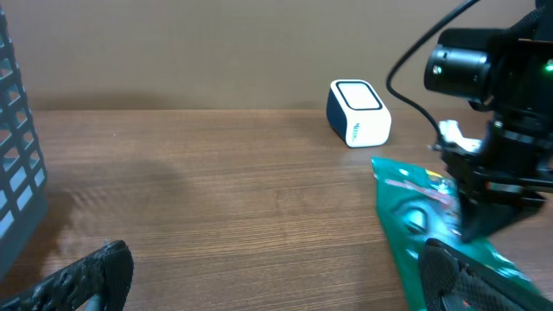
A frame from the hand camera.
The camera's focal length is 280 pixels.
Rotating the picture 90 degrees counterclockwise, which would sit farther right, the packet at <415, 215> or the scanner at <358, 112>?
The packet.
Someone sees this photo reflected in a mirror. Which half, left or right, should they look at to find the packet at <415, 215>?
Left.
